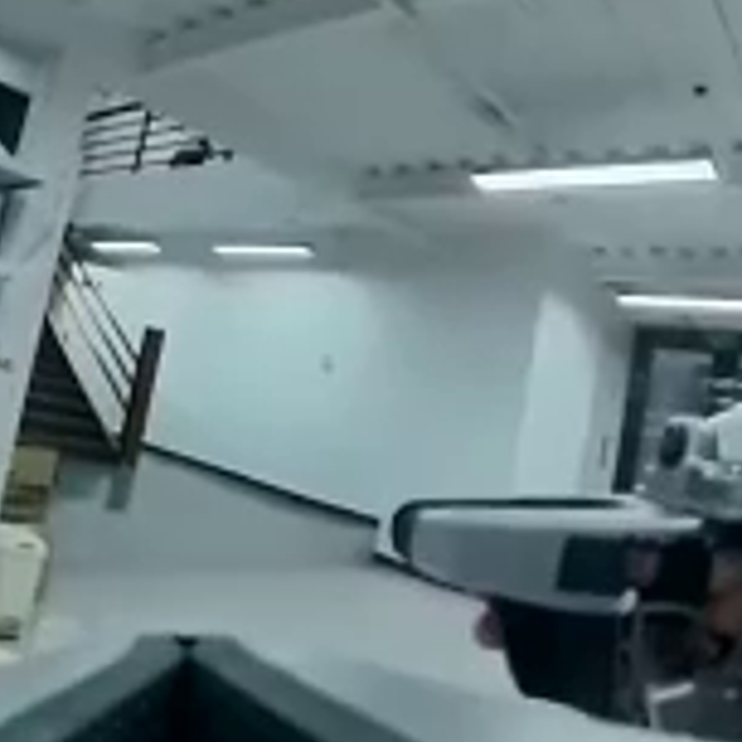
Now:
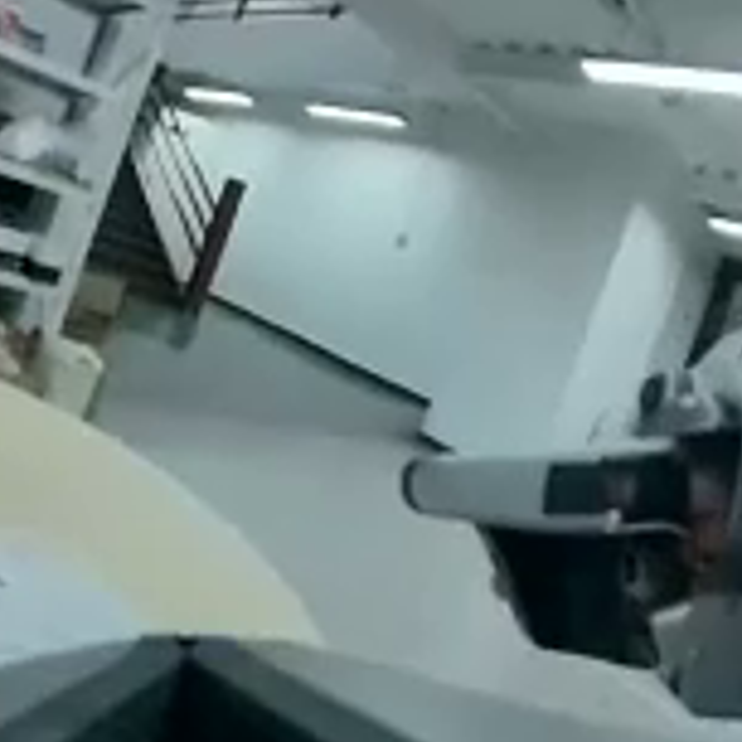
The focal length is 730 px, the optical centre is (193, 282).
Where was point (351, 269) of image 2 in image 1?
[281, 398]
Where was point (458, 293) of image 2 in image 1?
[390, 405]
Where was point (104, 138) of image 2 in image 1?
[19, 314]
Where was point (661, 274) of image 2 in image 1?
[581, 354]
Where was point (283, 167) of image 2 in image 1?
[199, 308]
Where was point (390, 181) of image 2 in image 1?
[307, 308]
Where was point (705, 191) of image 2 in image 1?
[608, 271]
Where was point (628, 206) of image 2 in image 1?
[538, 297]
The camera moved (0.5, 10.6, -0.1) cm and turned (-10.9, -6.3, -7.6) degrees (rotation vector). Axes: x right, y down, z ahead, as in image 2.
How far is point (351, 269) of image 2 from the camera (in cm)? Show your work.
In image 1: (281, 398)
Lens distortion: small
With the camera's turn undone = (281, 398) rotated by (10.9, 6.3, 7.6) degrees = (355, 275)
Parallax in y = 275 - 269 = 6 px, too small to triangulate
Estimated depth ~ 603.7 cm
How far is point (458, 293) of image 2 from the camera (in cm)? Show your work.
In image 1: (390, 405)
Lens distortion: too large to triangulate
Estimated depth ~ 540.3 cm
